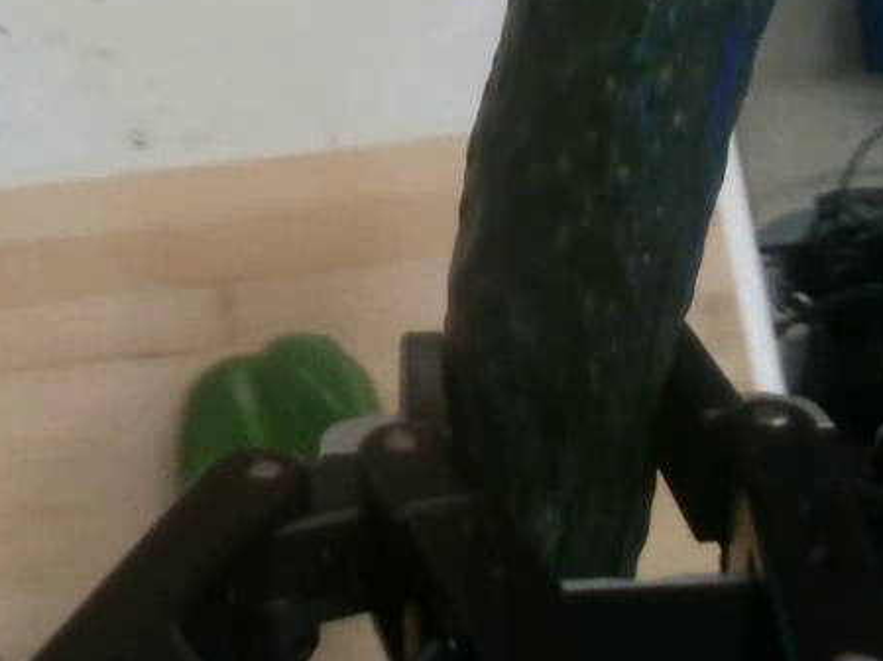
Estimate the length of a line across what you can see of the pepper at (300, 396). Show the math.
Real span: about 6.3 cm
Edges: (179, 422), (373, 382)
Apparent span = sqrt((373 - 179)^2 + (422 - 382)^2) = 198 px
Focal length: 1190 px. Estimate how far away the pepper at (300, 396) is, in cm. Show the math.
Depth = focal length * real span / apparent span = 1190 * 6.3 / 198 = 37.9 cm
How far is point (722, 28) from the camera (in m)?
0.144
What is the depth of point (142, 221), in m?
0.444
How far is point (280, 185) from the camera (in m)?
0.446
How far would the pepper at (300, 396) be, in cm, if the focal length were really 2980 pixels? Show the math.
Depth = focal length * real span / apparent span = 2980 * 6.3 / 198 = 94.8 cm
